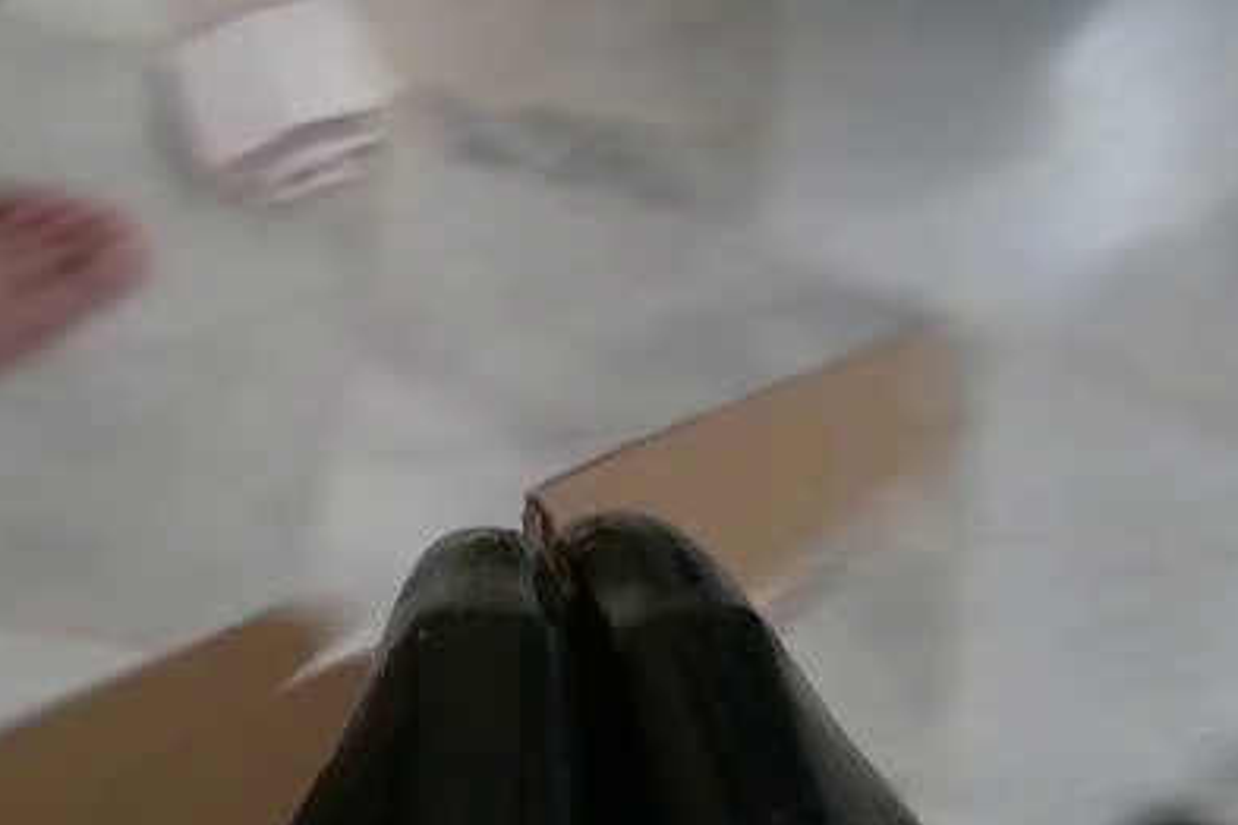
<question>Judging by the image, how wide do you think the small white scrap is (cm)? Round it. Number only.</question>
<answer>11</answer>
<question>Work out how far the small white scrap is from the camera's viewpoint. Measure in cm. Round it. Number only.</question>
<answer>69</answer>
